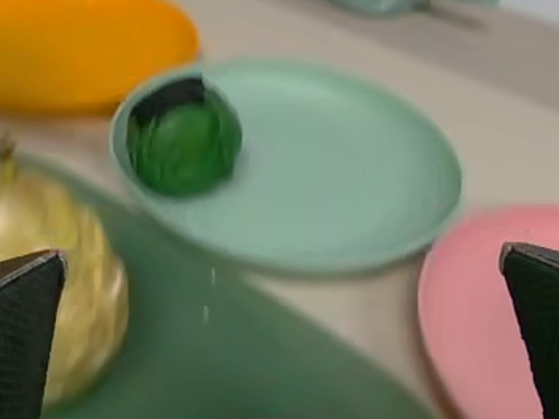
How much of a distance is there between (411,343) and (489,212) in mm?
94

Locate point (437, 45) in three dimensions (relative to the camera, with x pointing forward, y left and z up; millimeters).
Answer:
(552, -133, 139)

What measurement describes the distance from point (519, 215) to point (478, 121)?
132 mm

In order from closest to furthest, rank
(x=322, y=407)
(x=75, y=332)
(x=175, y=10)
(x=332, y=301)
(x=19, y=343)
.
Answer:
(x=19, y=343) → (x=75, y=332) → (x=322, y=407) → (x=332, y=301) → (x=175, y=10)

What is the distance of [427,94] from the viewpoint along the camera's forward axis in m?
0.473

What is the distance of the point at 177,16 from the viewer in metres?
0.470

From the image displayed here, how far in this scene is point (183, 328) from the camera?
0.853 feet

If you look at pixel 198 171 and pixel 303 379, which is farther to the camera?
pixel 198 171

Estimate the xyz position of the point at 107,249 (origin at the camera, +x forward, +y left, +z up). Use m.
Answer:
(0.209, 0.058, -0.014)

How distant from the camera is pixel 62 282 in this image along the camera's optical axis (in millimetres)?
96

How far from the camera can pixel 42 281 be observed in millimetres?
88

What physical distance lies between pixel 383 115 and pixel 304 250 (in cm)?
13.1

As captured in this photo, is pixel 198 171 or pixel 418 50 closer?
pixel 198 171

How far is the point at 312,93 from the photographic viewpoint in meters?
0.418

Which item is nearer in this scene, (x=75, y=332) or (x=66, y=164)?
(x=75, y=332)

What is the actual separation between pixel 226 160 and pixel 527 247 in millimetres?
234

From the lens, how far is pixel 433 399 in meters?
0.256

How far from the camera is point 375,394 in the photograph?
0.824 feet

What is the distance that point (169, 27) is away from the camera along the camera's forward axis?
0.467 meters

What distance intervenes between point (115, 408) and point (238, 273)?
9.0cm

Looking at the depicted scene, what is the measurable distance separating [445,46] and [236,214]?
0.311 m

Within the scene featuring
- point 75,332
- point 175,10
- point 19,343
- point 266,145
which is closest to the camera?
point 19,343

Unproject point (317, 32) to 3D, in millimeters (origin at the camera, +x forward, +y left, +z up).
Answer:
(533, -31, 147)
